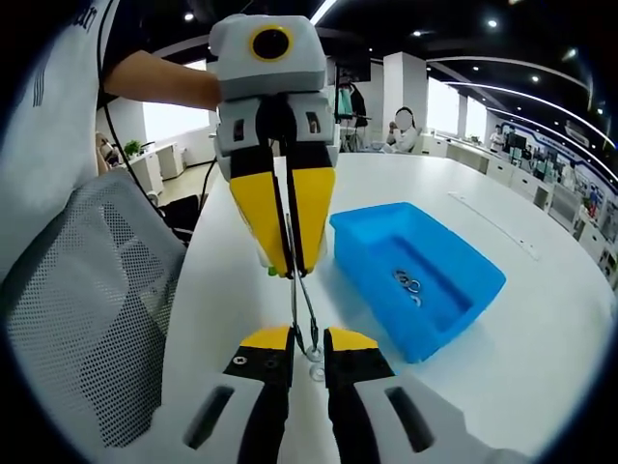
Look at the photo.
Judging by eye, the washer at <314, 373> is 128 mm from the camera.
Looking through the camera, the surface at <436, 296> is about 180 mm away.
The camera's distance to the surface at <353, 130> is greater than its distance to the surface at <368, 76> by 698 mm.
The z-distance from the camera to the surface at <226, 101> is 121 mm.
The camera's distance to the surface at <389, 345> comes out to 144 mm.
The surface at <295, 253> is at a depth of 87 mm.
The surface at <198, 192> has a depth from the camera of 2445 mm.
